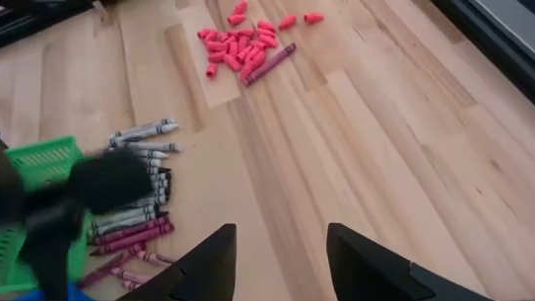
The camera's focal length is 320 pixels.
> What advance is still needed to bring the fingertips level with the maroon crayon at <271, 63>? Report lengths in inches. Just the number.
12.4
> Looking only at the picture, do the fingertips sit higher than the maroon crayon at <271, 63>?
No
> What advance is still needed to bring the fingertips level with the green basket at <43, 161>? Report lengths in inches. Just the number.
9.6
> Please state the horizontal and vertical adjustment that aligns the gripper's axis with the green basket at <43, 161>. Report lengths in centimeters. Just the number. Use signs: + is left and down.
[+24.6, +5.0]
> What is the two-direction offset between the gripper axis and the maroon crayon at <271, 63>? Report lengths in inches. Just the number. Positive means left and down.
[-0.4, -2.0]
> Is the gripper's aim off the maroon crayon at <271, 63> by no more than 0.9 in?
No
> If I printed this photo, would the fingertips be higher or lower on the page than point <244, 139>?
Lower
